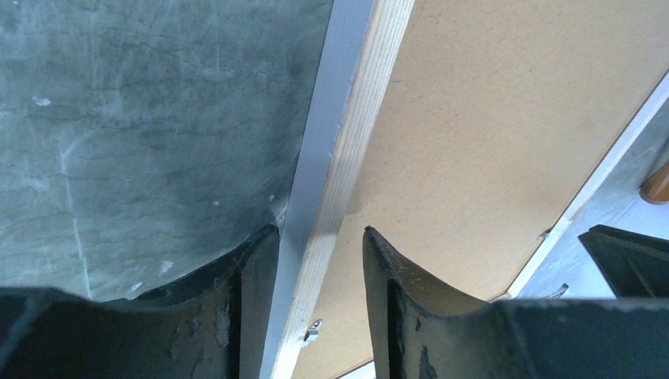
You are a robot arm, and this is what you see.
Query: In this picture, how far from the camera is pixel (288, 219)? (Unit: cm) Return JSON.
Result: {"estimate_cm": 15.3}
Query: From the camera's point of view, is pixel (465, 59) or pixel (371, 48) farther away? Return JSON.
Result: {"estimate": "pixel (465, 59)"}
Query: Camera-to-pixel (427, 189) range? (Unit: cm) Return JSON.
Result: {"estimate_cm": 19.8}
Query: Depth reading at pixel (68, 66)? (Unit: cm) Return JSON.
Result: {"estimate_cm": 8.3}
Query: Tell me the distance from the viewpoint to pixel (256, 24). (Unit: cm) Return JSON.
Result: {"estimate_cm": 10.1}
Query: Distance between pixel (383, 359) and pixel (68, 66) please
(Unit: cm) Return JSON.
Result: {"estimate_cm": 11.3}
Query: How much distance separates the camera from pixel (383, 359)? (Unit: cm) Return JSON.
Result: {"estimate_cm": 9.6}
